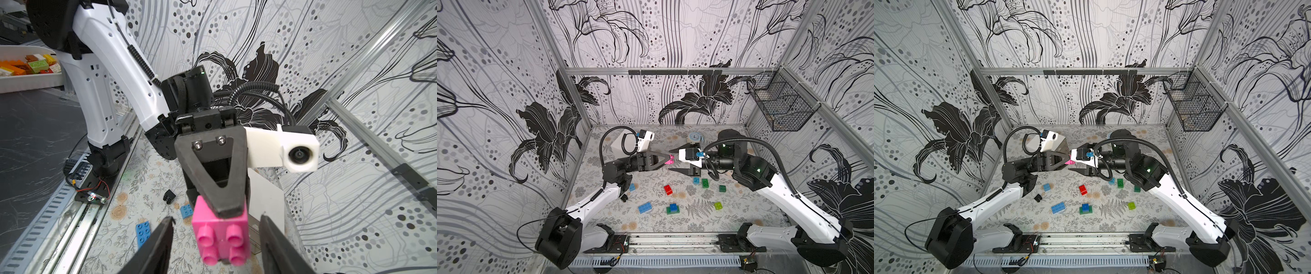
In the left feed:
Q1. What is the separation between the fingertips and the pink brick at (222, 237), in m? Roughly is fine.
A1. Approximately 0.01 meters

